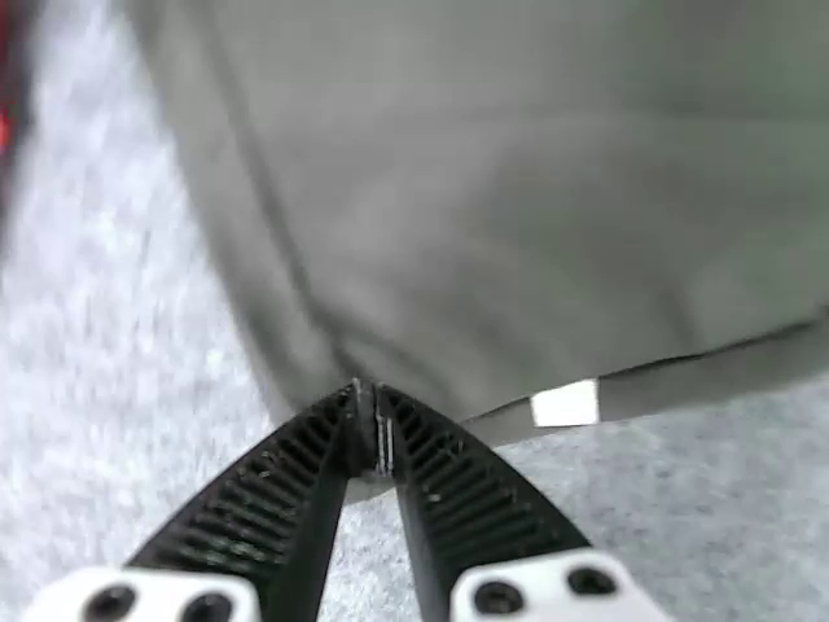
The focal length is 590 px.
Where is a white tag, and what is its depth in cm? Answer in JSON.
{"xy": [565, 403], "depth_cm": 14.8}
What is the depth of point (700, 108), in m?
0.140
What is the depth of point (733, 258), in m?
0.142
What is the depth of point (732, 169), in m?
0.141
